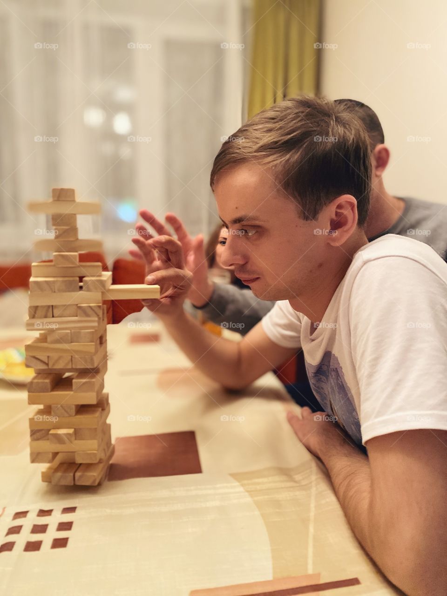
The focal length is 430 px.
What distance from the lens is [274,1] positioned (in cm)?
94

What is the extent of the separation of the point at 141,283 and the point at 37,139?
1.54 m

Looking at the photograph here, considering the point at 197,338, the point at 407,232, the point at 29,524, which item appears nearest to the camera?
the point at 29,524

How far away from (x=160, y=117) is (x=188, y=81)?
0.28 m

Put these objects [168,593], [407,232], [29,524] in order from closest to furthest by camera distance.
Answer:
[168,593] → [29,524] → [407,232]

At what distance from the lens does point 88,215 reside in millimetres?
688

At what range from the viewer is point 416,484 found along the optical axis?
0.49 meters

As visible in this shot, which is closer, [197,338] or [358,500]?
[358,500]

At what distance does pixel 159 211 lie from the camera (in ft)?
5.72

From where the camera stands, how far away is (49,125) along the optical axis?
1953mm

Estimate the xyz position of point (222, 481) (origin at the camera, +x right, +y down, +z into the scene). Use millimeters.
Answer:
(-2, 309, 727)

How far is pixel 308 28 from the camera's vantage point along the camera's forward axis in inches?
34.5

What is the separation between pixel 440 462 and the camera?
50 cm

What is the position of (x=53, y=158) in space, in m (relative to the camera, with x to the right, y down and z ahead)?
(-0.70, -0.57, 1.76)

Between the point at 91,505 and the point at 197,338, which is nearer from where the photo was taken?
the point at 91,505

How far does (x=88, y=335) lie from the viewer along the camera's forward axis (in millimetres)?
672

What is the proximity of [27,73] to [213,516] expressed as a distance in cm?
206

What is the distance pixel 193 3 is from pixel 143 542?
58.3 inches

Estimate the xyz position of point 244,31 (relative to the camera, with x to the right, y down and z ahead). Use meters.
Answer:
(0.05, -0.66, 1.07)

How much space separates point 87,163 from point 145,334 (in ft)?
2.61

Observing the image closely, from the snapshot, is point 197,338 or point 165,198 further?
point 165,198

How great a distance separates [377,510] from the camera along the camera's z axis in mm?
526

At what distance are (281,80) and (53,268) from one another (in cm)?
56
